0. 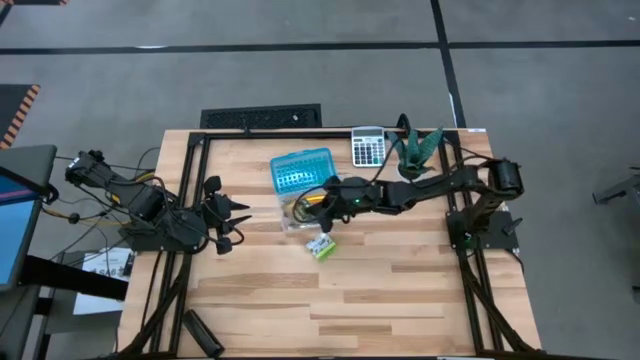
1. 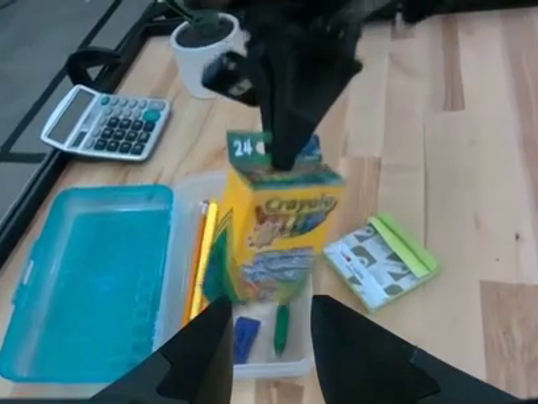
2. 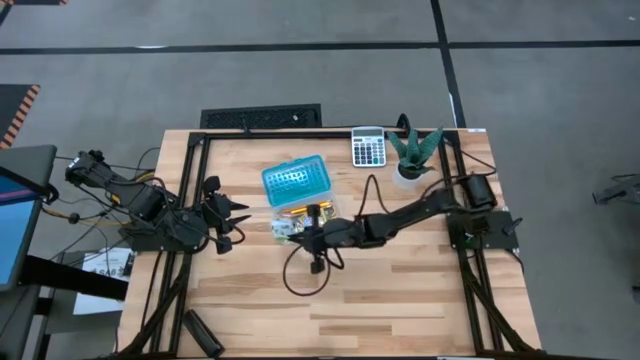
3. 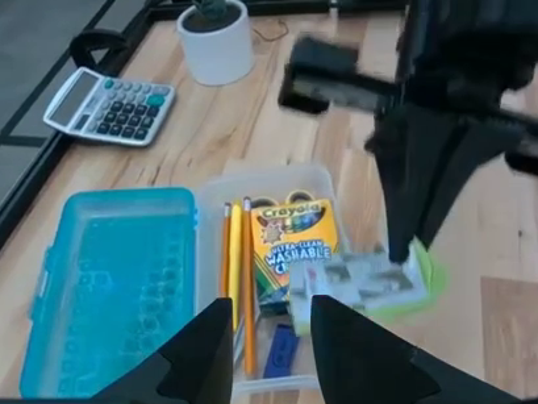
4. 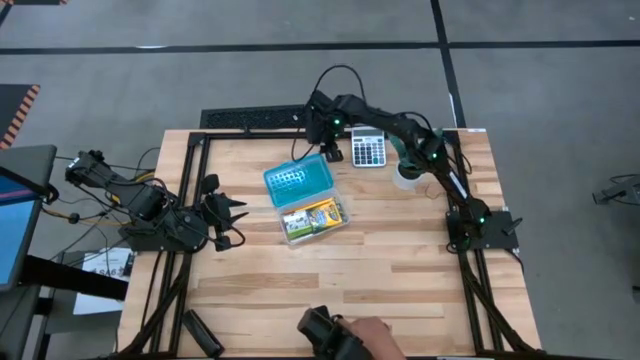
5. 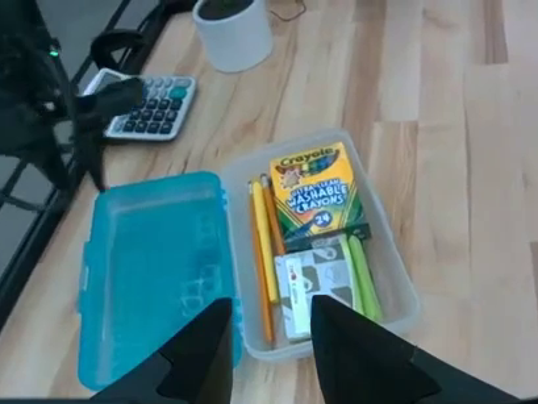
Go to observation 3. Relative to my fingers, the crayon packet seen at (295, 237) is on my right.
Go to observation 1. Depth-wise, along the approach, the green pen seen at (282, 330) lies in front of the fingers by 216 millimetres.
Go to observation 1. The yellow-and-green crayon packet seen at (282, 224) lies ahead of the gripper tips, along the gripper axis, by 172 millimetres.
